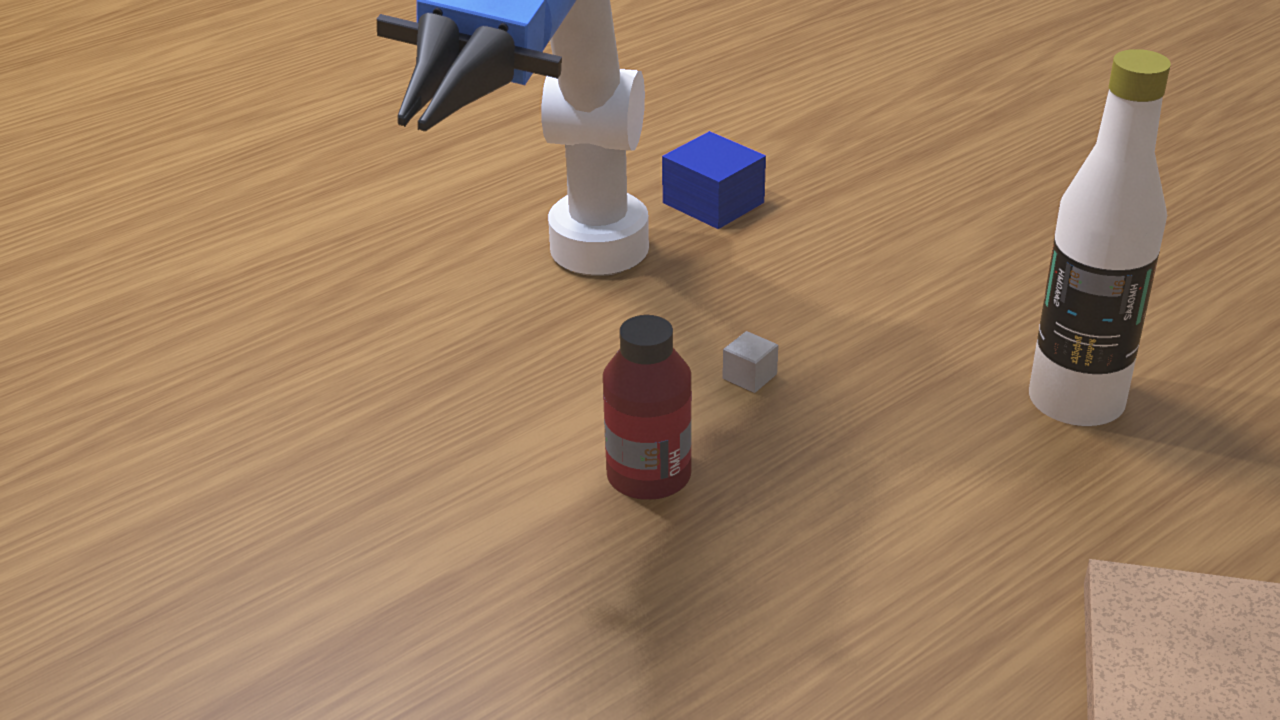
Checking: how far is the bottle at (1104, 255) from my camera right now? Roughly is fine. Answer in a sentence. The depth of the bottle at (1104, 255) is 87 centimetres.
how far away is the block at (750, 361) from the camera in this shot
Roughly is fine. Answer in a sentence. The z-distance from the camera to the block at (750, 361) is 96 centimetres.
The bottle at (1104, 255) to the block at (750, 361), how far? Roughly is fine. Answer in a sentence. Taking depth into account, the bottle at (1104, 255) and the block at (750, 361) are 22 centimetres apart.
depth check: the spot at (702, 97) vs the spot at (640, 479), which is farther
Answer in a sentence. Out of the spot at (702, 97) and the spot at (640, 479), the one further from the camera is the spot at (702, 97).
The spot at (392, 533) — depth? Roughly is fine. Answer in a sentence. In camera coordinates, the spot at (392, 533) has a depth of 88 centimetres.
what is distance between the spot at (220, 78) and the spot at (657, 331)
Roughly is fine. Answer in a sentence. The distance of the spot at (220, 78) from the spot at (657, 331) is about 67 centimetres.
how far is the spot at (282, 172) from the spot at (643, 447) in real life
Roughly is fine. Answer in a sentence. The vector from the spot at (643, 447) to the spot at (282, 172) has a length of 49 centimetres.
